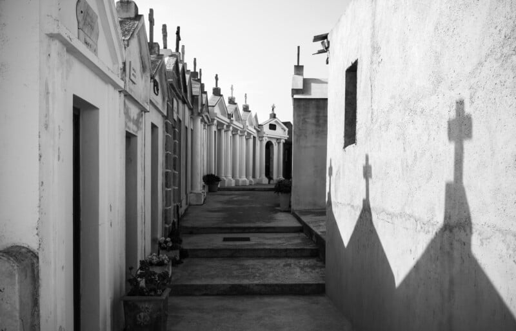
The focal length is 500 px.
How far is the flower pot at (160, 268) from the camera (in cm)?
656.2
